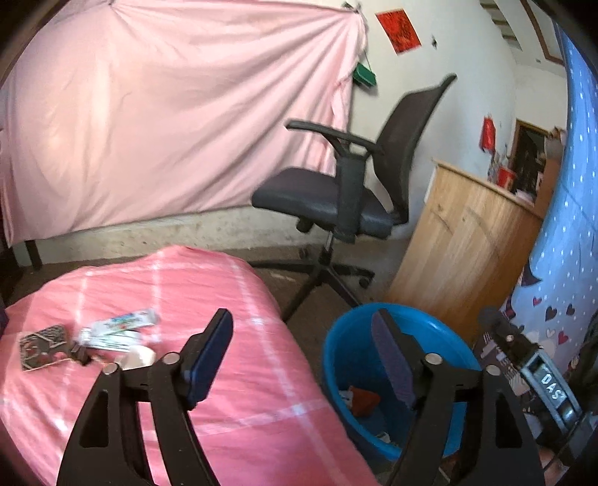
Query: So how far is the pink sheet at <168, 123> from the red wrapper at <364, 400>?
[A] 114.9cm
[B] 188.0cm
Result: A
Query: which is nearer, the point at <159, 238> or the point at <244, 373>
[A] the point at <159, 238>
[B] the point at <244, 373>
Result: B
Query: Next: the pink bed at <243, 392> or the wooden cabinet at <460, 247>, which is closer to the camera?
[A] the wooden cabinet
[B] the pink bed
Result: B
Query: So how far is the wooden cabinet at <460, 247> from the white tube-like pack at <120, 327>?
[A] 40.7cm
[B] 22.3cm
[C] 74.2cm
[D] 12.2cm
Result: C
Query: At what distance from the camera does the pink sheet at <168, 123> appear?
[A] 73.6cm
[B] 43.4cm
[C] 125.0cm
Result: A
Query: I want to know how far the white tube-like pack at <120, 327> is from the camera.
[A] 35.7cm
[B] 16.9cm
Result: B
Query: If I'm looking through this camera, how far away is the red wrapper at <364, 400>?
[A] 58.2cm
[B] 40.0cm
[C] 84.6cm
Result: B
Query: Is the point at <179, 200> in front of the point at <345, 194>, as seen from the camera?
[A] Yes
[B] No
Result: B
